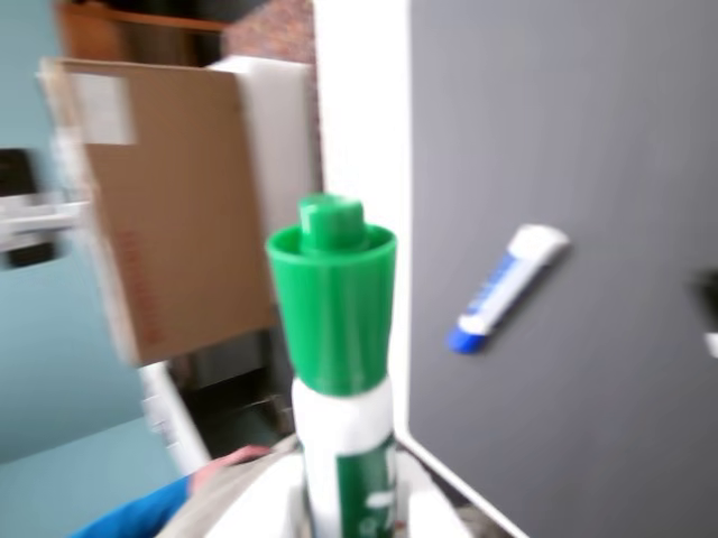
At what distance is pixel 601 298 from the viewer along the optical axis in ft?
0.742

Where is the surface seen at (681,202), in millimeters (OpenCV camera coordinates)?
(156, -35, 187)

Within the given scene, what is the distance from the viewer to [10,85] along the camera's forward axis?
1927 mm

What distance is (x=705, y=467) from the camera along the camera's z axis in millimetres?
199

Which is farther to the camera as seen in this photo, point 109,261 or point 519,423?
point 109,261

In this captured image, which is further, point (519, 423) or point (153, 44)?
point (153, 44)

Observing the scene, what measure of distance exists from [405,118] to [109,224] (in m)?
0.431

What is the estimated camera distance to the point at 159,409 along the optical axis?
8.108 ft

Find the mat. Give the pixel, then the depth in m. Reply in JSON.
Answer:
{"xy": [583, 135], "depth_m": 0.215}

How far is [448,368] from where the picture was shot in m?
0.341

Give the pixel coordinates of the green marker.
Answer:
[334, 371]

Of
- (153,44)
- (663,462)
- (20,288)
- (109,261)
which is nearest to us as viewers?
(663,462)

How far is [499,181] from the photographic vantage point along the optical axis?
26.2cm

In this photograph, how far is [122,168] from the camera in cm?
52.6

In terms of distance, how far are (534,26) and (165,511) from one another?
0.733 m

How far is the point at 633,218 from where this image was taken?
20.5 cm

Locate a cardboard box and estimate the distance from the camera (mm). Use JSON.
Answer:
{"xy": [169, 214], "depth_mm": 575}

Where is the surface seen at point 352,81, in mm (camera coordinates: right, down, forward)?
(-4, -180, 365)

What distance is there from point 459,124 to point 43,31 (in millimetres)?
2633

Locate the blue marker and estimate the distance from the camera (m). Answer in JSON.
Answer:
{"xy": [505, 286], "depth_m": 0.258}

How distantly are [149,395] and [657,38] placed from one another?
3255 millimetres
